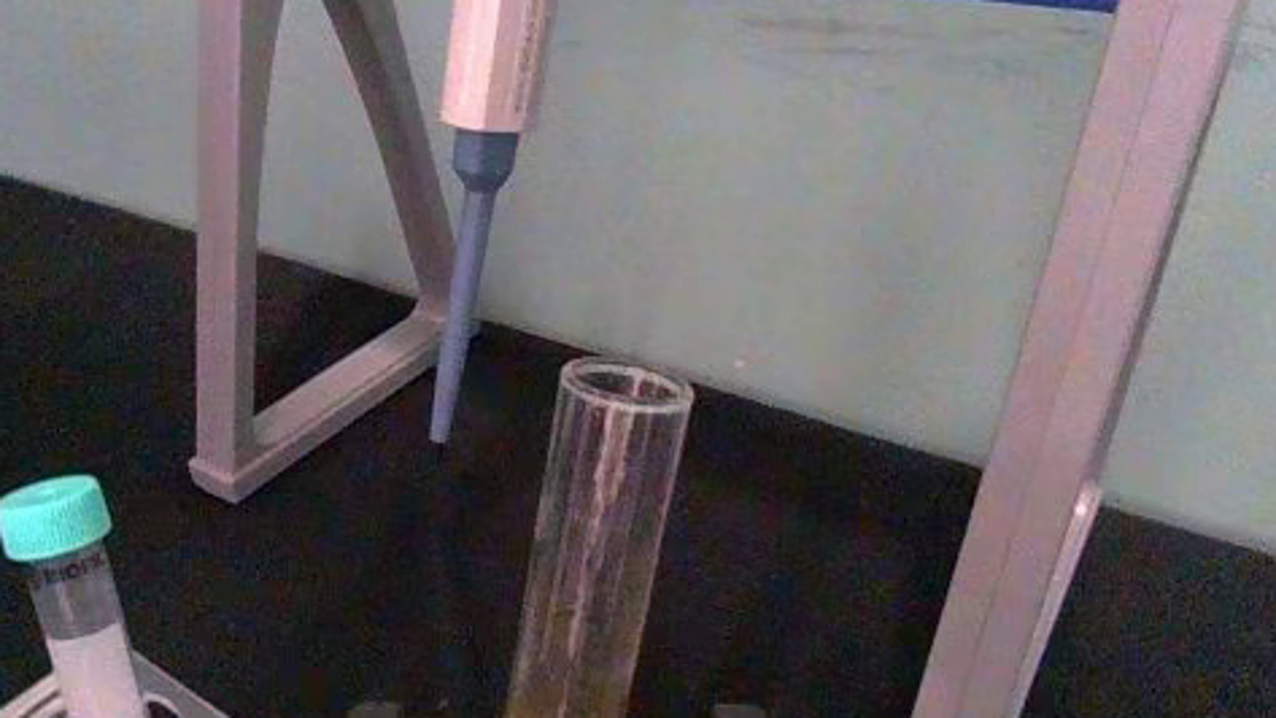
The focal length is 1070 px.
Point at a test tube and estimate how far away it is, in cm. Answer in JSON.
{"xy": [619, 422], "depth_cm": 13.6}
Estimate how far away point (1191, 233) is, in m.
0.345
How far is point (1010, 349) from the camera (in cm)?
40.1
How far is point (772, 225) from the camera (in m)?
0.432
